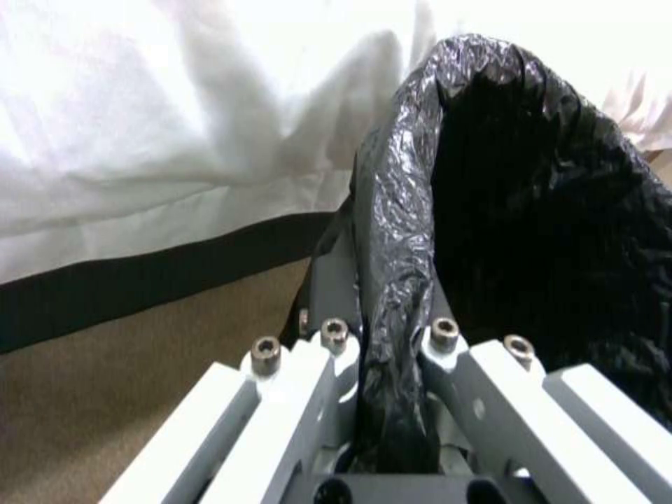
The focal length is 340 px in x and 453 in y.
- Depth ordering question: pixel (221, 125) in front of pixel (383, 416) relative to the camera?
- no
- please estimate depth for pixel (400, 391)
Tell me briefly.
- Depth: 90 millimetres.
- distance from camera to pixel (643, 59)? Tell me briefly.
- Estimated at 436 millimetres.
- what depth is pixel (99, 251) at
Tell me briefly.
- Roughly 195 millimetres from the viewpoint.
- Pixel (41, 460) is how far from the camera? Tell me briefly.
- Roughly 379 millimetres from the viewpoint.
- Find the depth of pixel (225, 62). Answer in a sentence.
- The camera is 127 millimetres from pixel (225, 62).
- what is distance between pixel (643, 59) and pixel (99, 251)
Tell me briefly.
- Around 608 millimetres.
